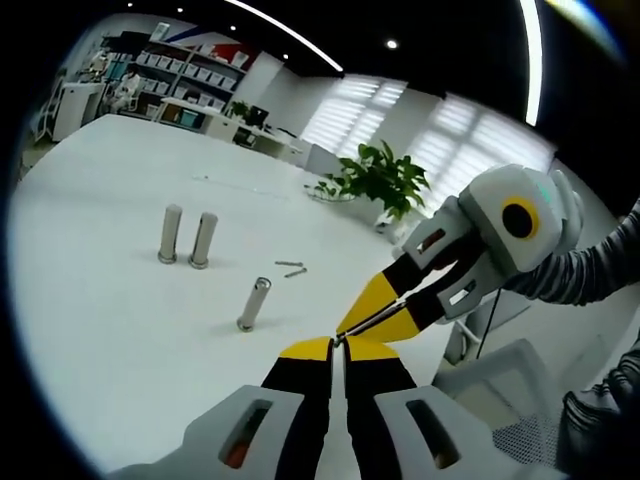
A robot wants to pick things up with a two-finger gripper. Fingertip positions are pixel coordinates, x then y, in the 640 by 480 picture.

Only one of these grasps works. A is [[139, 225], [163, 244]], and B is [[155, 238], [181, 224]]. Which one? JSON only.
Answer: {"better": "B", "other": "slips"}

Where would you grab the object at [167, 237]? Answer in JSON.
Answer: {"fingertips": [[159, 223], [182, 241]]}

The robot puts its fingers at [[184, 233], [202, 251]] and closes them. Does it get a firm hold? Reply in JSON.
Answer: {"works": false, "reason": "blocked"}

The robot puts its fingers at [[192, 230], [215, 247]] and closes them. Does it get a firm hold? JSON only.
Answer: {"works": true}

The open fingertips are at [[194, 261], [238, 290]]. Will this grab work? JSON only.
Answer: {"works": false, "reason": "misses"}

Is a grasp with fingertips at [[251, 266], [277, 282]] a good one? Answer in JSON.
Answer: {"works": false, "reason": "misses"}

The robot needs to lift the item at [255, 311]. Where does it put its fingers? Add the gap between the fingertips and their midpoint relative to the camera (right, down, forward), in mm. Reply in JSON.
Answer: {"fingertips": [[235, 291], [273, 317]], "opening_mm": 43, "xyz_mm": [-74, 55, 180]}

